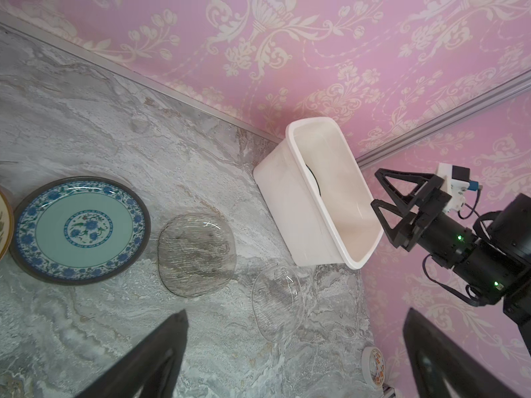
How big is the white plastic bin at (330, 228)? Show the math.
Real size ≈ 29.7 cm
Opposite edges: (286, 130), (352, 268)
Size in the image = √((352 - 286)² + (268 - 130)²) = 153 px
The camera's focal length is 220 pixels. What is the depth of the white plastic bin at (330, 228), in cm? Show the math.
Distance = focal length × real size / size in the image = 220 × 29.7 / 153 = 42.7 cm
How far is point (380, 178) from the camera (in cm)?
34.1
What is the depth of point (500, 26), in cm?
47.2
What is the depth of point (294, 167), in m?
0.47
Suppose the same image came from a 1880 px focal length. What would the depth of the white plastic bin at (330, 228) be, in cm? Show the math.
Distance = focal length × real size / size in the image = 1880 × 29.7 / 153 = 364.9 cm
